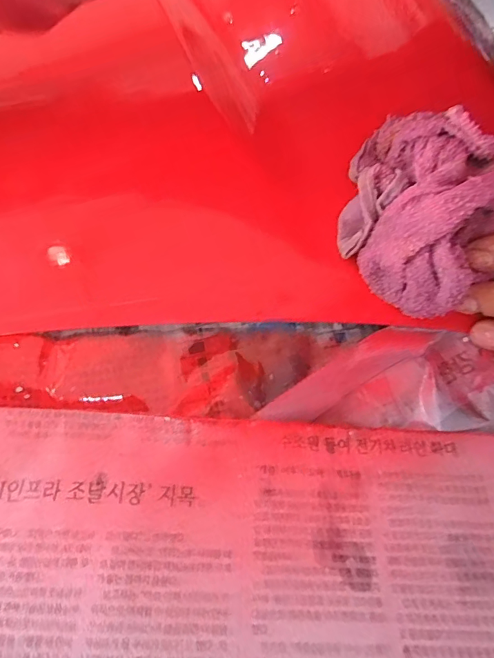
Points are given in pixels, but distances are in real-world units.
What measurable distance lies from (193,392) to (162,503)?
6.1 cm

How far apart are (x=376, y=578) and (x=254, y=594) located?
5.4cm

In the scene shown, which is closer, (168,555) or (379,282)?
(168,555)

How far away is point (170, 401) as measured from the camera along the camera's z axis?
0.259 m

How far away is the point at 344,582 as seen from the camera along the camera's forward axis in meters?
0.208

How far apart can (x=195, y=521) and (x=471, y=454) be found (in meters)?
0.144

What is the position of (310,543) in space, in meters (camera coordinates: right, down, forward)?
(0.029, 0.096, 0.216)

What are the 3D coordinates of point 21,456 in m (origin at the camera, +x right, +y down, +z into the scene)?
(-0.107, 0.059, 0.227)

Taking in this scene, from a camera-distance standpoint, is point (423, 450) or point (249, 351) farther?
point (249, 351)

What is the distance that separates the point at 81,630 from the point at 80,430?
79 millimetres

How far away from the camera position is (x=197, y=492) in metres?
0.223

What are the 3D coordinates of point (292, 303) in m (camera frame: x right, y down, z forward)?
(0.028, -0.017, 0.270)

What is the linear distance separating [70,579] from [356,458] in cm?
13.9

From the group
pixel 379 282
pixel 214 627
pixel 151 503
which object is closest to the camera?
pixel 214 627

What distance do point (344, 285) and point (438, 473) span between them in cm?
11.3

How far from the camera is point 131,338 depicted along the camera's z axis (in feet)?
0.890

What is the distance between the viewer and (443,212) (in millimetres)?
215

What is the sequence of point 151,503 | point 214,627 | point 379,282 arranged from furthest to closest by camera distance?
point 379,282 → point 151,503 → point 214,627

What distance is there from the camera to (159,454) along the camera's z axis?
0.748 feet

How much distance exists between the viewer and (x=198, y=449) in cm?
23.2

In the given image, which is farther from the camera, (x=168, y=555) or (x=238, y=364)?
(x=238, y=364)

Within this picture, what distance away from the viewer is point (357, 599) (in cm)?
20.4

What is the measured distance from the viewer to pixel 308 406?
0.253 meters
